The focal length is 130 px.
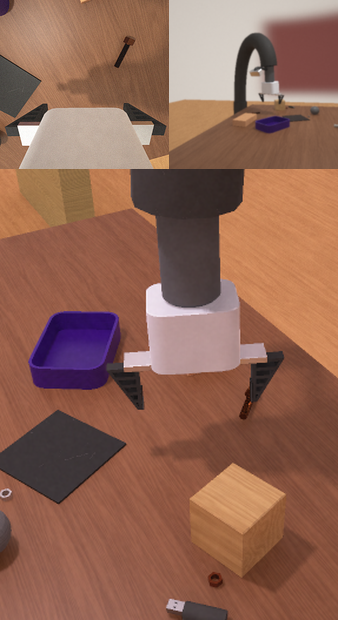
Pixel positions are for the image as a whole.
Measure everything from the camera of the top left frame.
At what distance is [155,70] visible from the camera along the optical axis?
202mm

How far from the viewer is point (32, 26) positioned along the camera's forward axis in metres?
0.174

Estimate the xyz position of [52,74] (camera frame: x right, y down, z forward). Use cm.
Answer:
(-4.8, -1.5, 20.4)

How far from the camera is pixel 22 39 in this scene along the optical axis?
18.1 centimetres

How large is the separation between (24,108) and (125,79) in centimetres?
17.5

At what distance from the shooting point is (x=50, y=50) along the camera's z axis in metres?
0.188

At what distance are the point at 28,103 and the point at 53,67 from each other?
0.080 m

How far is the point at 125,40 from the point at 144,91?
9.3cm

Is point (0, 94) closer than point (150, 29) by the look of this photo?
No

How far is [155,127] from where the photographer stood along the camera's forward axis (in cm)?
12.3

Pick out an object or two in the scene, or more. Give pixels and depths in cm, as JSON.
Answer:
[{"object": "tile", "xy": [1, 82], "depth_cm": 20.6}, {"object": "bolt", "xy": [124, 50], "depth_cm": 17.9}]

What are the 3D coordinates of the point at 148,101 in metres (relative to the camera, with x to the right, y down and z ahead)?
(0.108, 0.029, 0.228)

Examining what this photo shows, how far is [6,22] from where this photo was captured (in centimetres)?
17.1

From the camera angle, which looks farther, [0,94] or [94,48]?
[0,94]

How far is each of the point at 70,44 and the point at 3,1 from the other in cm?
8.6

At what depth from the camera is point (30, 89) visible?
213mm

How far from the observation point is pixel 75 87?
214mm

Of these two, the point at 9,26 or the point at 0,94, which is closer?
the point at 9,26
